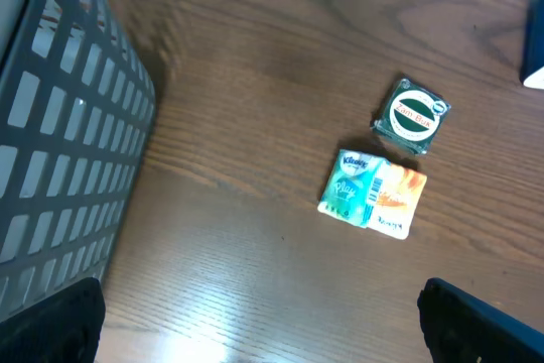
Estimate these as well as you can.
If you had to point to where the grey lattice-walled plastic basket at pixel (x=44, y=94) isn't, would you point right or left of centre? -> Right.
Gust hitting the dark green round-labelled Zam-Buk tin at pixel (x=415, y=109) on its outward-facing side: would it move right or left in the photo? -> Left.
